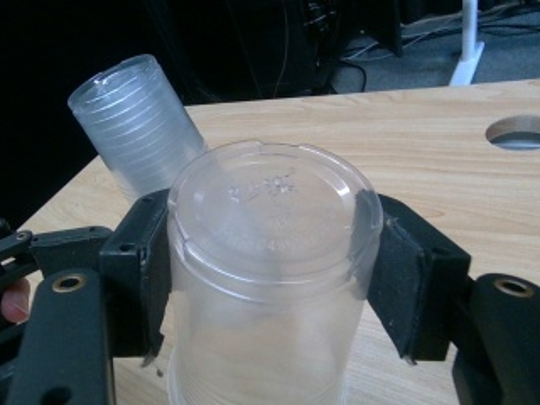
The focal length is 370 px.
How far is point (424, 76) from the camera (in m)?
1.530
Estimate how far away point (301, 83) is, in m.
1.627
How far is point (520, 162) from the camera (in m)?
0.279
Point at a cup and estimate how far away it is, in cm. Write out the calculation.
Position in the image: (275, 215)
Endpoints: (172, 273), (370, 273)
Apparent size = 370 - 172 = 198 px
Real size: about 4.5 cm
Distance from the camera = focal length * real size / apparent size = 370 * 4.5 / 198 = 8.4 cm
